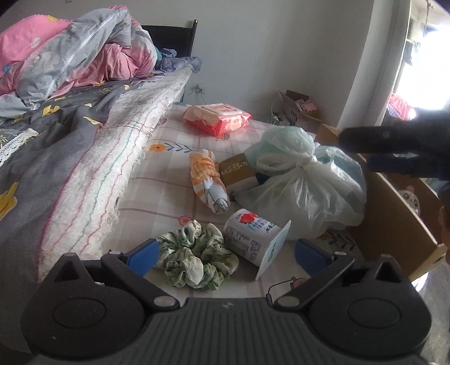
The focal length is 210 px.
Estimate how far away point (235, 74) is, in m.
1.834
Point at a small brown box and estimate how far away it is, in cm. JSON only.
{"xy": [236, 168], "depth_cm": 35.2}
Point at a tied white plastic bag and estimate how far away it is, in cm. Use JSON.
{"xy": [304, 180], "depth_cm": 29.3}
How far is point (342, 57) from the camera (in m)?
1.437
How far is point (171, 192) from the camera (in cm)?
32.0
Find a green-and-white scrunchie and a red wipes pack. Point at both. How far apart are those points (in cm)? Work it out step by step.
Green-and-white scrunchie: pixel (193, 257), depth ≈ 20.3 cm
Red wipes pack: pixel (217, 119), depth ≈ 51.1 cm
Gap in the image plane ≈ 24.9 cm
Depth gap = 51.1 − 20.3 = 30.8 cm
Distance = √(gap in the image plane² + depth gap²) = √(24.9² + 30.8²) = 39.6 cm
